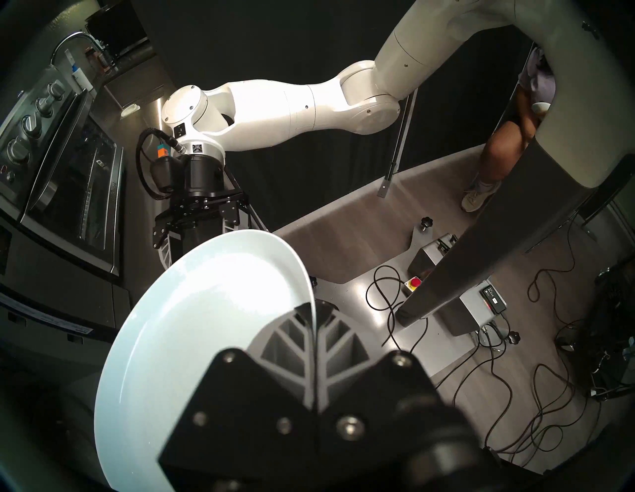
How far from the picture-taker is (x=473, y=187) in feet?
4.272

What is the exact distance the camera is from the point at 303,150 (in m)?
1.016

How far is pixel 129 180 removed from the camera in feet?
1.855

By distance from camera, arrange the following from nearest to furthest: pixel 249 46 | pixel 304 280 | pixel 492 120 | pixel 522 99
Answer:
pixel 304 280 < pixel 249 46 < pixel 522 99 < pixel 492 120

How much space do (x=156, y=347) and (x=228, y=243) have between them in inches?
3.83

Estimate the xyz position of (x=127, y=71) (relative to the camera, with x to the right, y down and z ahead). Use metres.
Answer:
(-1.038, -0.957, 1.055)

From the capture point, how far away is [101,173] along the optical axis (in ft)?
1.481

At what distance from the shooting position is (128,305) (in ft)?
1.267

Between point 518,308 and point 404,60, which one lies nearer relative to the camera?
point 404,60

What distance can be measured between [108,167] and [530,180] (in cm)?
78.9

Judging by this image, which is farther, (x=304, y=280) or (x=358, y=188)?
(x=358, y=188)

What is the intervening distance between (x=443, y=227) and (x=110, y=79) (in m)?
2.094

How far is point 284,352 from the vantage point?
0.287 ft

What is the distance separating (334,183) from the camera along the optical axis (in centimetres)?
131.0

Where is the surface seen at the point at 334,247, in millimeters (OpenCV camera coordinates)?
(110, 15, 1374)

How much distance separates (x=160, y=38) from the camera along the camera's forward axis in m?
0.433

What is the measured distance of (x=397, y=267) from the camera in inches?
46.18

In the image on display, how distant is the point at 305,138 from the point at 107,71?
137.9 centimetres

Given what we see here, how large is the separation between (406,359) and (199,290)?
0.541 feet

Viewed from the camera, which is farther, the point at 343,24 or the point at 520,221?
the point at 343,24

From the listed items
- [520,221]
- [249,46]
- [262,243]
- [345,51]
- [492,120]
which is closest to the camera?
[262,243]

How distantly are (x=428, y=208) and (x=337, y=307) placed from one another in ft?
2.750

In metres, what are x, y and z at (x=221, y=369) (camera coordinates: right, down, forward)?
(-0.029, 0.038, 0.069)
